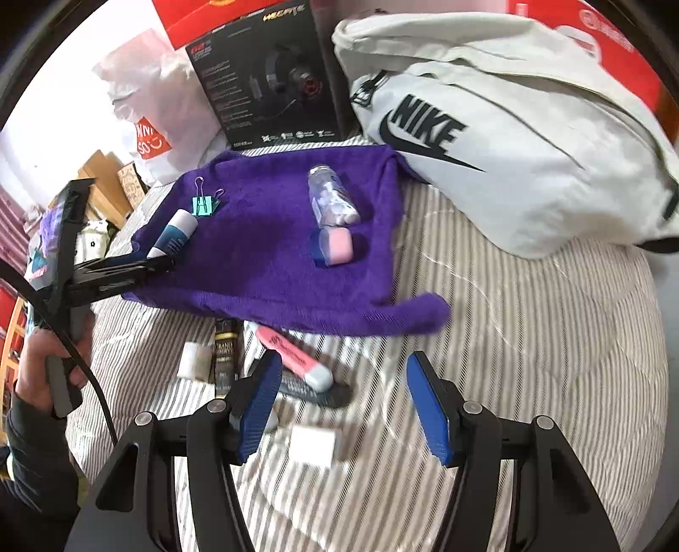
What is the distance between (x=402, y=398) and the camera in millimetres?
170

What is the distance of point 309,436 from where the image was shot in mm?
145

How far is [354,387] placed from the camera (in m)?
0.181

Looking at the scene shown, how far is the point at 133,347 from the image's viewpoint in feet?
0.764

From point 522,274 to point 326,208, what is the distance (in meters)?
0.191

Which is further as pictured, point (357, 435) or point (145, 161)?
point (145, 161)

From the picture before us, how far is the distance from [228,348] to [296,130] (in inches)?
12.79

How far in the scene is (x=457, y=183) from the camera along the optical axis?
0.681 feet

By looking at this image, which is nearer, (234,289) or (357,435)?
(357,435)

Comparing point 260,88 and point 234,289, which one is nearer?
point 234,289

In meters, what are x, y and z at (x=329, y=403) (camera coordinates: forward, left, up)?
(0.169, 0.011, -0.079)

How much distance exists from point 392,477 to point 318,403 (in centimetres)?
7.5

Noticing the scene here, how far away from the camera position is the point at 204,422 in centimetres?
6.2

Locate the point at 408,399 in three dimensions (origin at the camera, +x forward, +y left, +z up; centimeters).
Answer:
(16.9, -4.5, -7.8)

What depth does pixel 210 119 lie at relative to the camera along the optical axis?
334 millimetres

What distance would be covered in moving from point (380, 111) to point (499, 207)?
0.171m

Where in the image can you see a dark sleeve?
(29, 450)

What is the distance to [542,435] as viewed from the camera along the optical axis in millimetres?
53
